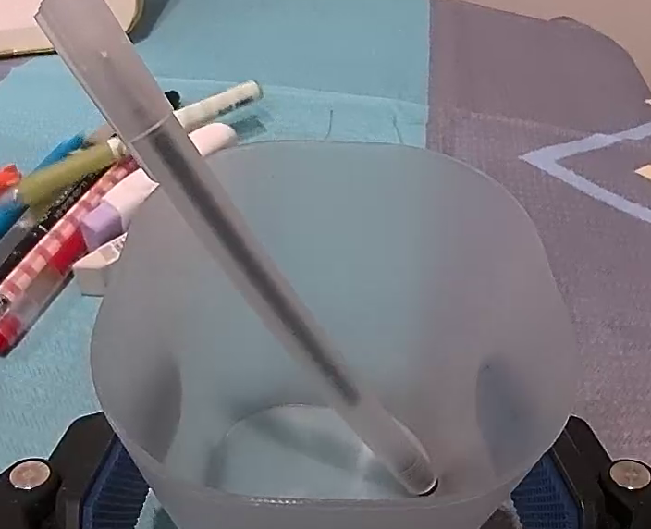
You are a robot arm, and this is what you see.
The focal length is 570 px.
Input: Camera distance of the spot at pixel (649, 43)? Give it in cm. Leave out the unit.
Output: 53.5
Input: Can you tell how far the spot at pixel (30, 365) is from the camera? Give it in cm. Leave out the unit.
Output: 17.5
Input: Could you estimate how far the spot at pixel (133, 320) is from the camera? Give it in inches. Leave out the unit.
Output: 3.9
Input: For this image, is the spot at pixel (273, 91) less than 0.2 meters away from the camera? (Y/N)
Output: N
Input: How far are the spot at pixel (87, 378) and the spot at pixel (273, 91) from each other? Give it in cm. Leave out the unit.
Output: 18.8
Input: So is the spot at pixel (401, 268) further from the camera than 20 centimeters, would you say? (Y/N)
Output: N
